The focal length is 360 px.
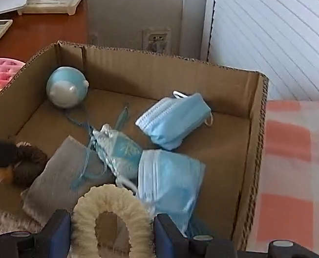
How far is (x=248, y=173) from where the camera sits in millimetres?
311

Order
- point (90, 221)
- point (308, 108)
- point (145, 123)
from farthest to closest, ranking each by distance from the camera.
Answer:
point (308, 108)
point (145, 123)
point (90, 221)

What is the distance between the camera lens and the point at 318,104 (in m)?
0.483

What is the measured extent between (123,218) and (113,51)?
0.306 metres

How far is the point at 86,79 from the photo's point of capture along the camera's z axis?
405mm

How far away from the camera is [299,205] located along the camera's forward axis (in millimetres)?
341

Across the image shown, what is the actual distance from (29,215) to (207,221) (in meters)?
0.154

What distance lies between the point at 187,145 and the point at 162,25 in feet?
2.375

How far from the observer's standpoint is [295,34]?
572 millimetres

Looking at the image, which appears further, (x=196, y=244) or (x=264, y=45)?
(x=264, y=45)

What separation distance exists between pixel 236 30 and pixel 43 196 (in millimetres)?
659

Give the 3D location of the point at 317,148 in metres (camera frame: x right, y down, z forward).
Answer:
(0.188, 0.022, 0.402)

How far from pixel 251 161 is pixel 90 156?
5.74 inches

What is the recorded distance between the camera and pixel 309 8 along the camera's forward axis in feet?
1.696

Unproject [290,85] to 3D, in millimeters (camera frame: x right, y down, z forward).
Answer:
(231, -75, 609)

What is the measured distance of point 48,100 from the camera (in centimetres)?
42.7

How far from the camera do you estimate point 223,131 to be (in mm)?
401

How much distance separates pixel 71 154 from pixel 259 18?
1.707 feet

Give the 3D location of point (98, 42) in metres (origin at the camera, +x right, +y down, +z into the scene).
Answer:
(-0.173, -0.251, 1.023)

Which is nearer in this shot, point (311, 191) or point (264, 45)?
point (311, 191)

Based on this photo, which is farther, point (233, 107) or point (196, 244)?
point (233, 107)

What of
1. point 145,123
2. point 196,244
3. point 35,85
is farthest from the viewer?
point 35,85

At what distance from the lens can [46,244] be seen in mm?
97
